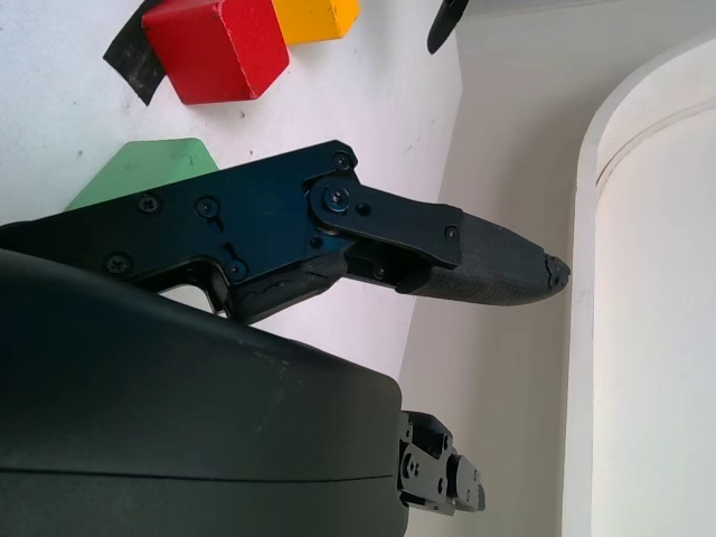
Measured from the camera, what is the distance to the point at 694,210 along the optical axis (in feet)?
3.573

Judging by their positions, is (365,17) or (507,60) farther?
(507,60)

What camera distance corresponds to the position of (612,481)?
31.98 inches

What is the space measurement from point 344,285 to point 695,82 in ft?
4.218

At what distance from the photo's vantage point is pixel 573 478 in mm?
657

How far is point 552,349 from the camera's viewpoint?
92.0 cm

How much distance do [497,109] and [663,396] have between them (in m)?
0.983

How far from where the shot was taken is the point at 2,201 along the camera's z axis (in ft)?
0.553

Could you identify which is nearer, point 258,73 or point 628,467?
point 258,73

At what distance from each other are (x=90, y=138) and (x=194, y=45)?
6.7 centimetres

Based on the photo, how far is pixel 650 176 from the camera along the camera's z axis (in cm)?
118.7

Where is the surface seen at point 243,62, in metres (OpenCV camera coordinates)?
(-0.061, -0.102, 0.214)

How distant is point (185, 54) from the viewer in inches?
8.67

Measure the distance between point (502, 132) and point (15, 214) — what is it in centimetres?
138.4

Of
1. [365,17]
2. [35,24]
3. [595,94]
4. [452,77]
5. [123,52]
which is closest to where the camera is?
[35,24]

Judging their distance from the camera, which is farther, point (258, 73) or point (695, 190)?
point (695, 190)

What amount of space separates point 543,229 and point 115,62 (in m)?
1.074

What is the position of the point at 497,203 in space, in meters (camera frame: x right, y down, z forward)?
(0.357, -0.184, 1.209)

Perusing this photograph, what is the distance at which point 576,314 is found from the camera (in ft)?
2.651

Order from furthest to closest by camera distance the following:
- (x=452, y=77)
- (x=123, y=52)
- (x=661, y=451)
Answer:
(x=452, y=77)
(x=661, y=451)
(x=123, y=52)

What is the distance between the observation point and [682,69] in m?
1.160

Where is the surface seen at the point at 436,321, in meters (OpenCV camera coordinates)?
(0.160, 0.120, 1.019)

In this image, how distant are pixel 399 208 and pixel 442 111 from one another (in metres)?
0.919
